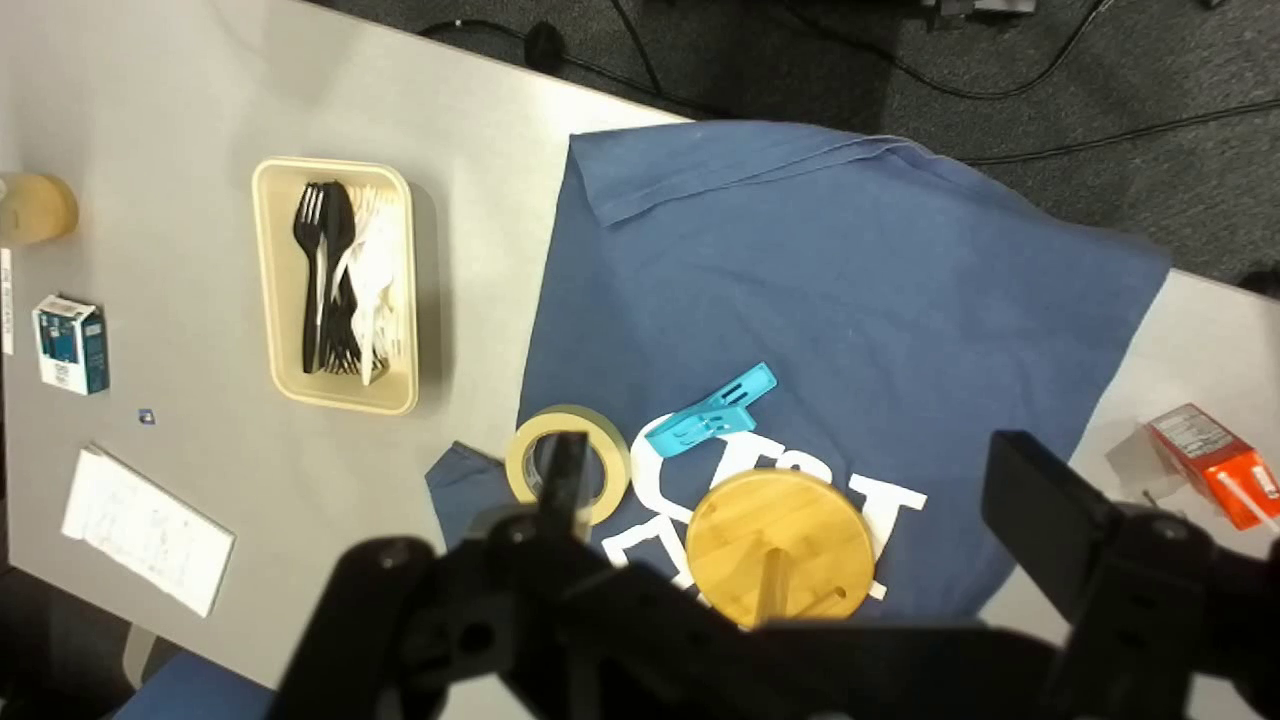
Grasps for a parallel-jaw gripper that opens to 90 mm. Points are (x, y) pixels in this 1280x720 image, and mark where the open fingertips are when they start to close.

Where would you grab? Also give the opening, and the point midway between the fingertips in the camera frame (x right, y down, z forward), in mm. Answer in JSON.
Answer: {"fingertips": [[600, 462], [643, 467]], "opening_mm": 41, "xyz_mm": [-19, 95, 669]}

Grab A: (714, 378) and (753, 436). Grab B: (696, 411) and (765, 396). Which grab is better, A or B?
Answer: A

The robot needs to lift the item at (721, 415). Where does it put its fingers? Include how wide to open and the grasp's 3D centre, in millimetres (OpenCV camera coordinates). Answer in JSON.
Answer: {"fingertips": [[696, 388], [736, 442]], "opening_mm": 58, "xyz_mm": [63, 47, 628]}

